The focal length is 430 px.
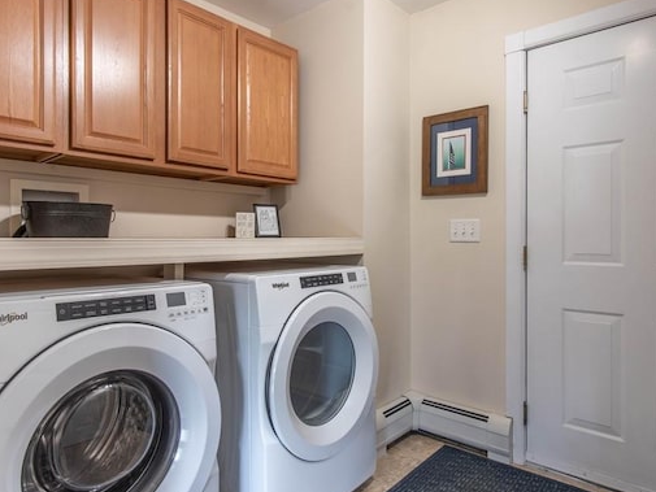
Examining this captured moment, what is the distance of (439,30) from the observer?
7.45 feet

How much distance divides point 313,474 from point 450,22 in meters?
2.19

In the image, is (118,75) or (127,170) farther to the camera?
(127,170)

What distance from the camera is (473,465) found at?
203cm

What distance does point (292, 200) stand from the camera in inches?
93.3

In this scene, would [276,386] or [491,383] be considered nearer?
[276,386]

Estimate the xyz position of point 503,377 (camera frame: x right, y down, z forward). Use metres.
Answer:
(0.84, 0.63, 2.12)

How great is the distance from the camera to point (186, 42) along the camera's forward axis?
1748mm

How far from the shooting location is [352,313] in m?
1.72

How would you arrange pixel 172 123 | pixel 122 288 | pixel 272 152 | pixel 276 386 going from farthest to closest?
pixel 272 152
pixel 172 123
pixel 276 386
pixel 122 288

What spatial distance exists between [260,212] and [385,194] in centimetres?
64

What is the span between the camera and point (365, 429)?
1801mm

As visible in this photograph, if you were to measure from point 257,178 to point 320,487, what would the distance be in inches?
53.6

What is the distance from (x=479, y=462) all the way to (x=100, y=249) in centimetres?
189

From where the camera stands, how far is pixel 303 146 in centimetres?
233

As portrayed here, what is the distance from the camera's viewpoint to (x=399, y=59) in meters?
2.31

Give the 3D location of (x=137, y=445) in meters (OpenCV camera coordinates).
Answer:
(-0.55, 0.57, 1.23)

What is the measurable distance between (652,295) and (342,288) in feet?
4.00

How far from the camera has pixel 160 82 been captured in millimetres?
1680

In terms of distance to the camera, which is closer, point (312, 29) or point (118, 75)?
point (118, 75)

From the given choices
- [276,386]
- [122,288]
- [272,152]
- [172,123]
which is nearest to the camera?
[122,288]

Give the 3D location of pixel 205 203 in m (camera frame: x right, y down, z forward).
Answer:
(-0.63, -0.22, 2.20)

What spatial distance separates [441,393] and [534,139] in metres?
1.36
